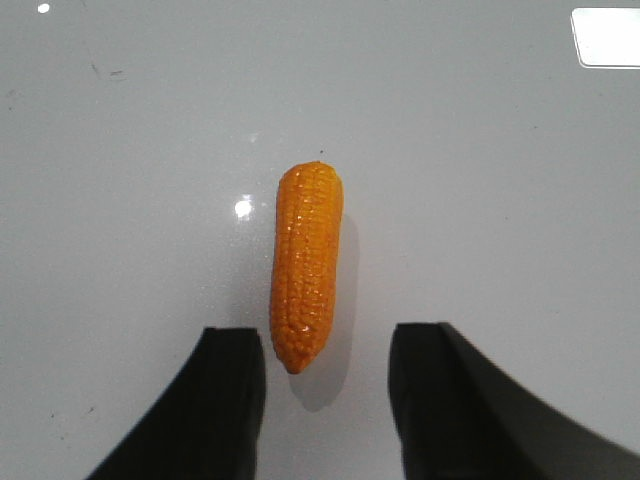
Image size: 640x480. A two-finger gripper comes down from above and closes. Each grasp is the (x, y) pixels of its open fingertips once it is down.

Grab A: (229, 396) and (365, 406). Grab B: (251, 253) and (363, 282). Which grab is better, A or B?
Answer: B

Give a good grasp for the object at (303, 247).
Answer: [[261, 266], [355, 268]]

